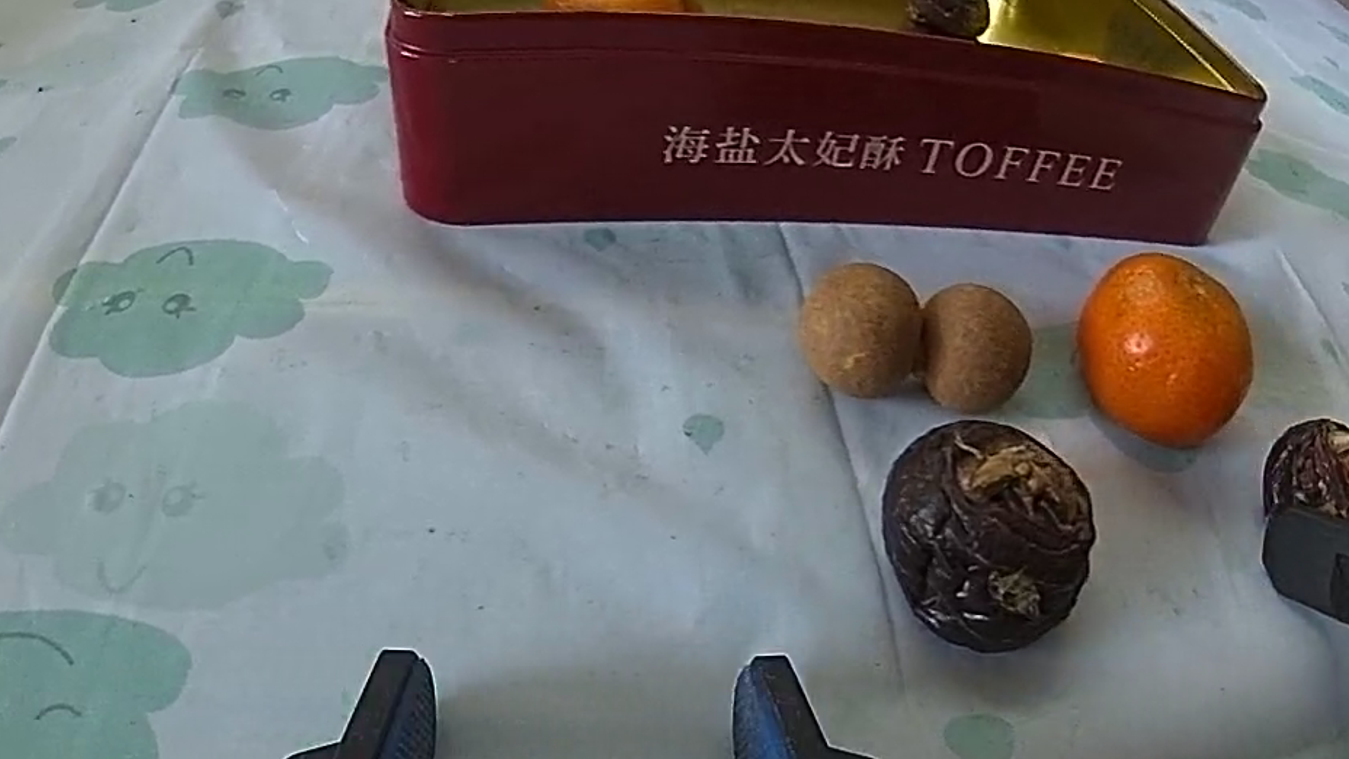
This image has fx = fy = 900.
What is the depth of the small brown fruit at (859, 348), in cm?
16.9
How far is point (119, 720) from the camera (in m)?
0.122
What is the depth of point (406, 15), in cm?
16.4
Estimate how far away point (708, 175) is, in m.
0.194
